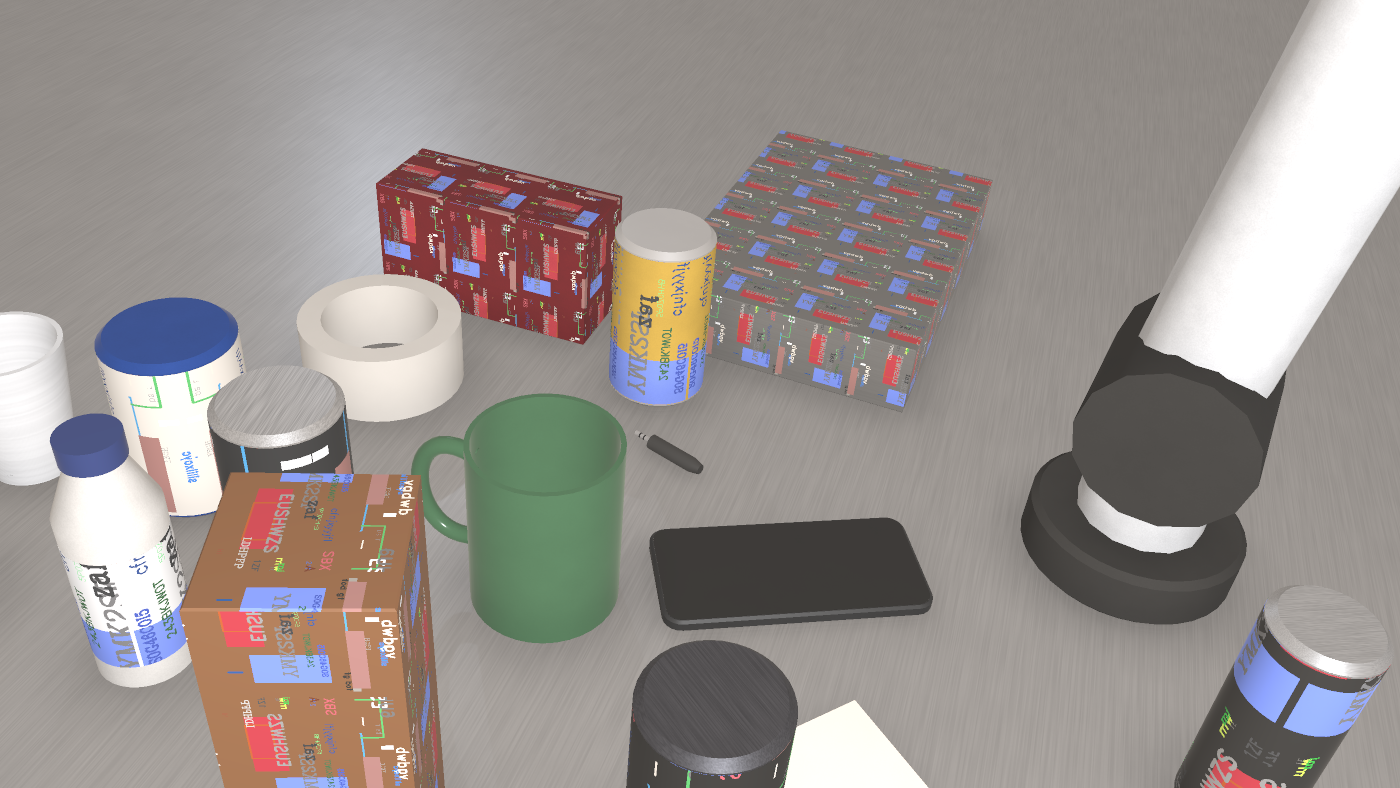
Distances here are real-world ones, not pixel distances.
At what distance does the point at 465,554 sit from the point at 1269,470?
1.777 ft

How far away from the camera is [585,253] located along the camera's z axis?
82.9 cm

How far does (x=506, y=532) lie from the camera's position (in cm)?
60.3

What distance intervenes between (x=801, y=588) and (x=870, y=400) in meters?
0.202

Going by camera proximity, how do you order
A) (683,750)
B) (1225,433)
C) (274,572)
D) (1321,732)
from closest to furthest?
(274,572) < (683,750) < (1321,732) < (1225,433)

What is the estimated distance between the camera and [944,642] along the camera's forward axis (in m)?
0.671

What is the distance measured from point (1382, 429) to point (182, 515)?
0.815m

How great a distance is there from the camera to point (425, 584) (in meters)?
0.475

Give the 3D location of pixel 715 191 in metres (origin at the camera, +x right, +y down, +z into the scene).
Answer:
(0.014, -0.183, 1.087)

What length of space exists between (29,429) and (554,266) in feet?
1.117

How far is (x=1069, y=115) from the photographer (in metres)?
1.296

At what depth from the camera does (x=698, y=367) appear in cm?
81.7

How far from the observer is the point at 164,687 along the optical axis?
0.604m

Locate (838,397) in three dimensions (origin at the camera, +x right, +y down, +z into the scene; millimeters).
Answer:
(98, 2, 849)

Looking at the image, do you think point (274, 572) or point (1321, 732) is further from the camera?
point (1321, 732)

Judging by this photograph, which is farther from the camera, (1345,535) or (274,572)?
(1345,535)

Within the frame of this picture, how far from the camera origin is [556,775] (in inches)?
22.90
